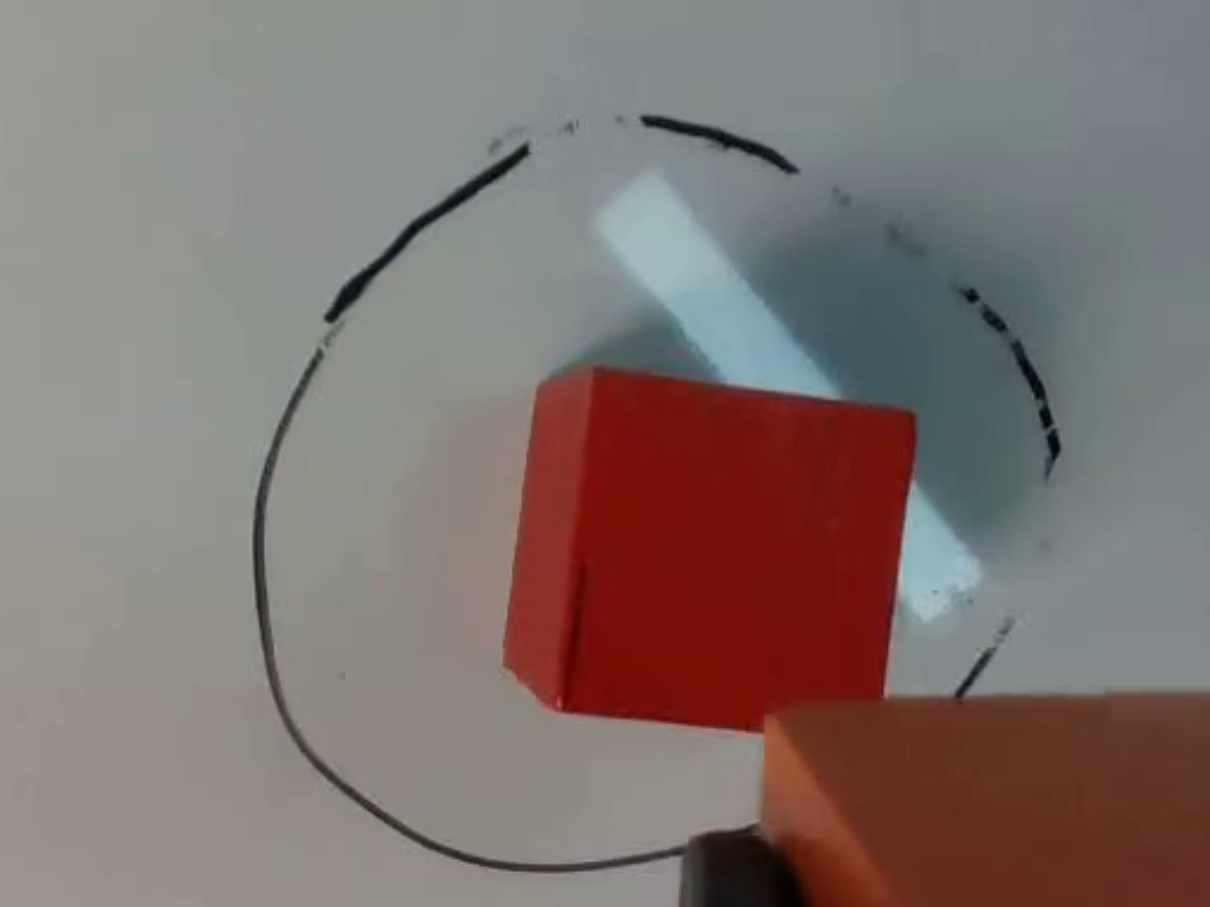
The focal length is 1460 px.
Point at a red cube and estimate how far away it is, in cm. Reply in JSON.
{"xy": [715, 548], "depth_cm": 20.7}
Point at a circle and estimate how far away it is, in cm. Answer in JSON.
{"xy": [263, 570], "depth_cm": 25.2}
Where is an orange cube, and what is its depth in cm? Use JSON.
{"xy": [1061, 879], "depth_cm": 8.6}
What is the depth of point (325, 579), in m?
0.254
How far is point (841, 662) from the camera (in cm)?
21.1
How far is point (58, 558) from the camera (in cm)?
24.8
